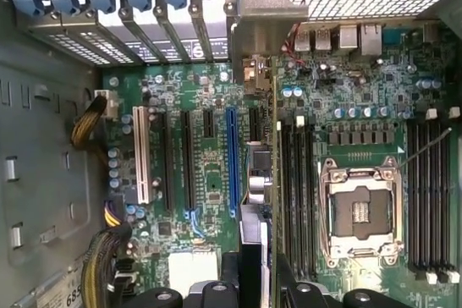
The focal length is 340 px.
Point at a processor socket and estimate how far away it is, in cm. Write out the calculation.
Position in the image: (360, 201)
Edge pixels: (359, 167), (362, 256)
Apparent size = sqrt((362 - 359)^2 + (256 - 167)^2) = 89 px
Physical size: about 8.2 cm
Distance from the camera = focal length * physical size / apparent size = 340 * 8.2 / 89 = 31.3 cm
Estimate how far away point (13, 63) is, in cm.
19.1
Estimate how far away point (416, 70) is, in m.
0.30
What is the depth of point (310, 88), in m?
0.30
